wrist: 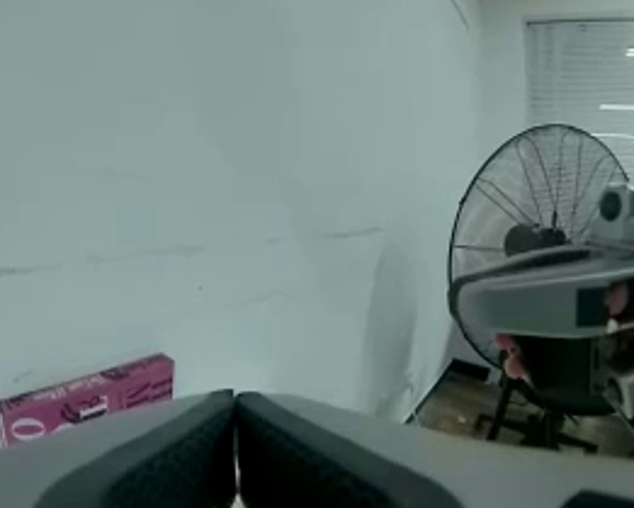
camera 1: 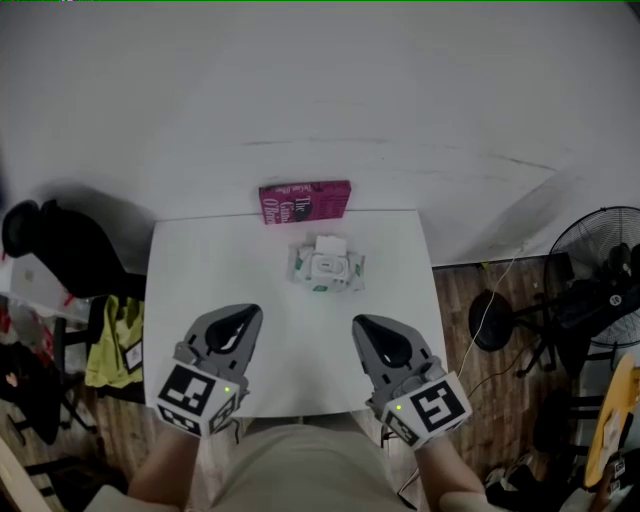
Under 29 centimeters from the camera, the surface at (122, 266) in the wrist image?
No
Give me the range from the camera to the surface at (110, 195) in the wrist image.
39.6 centimeters
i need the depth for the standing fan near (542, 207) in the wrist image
112.4 centimeters
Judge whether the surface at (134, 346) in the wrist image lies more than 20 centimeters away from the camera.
Yes
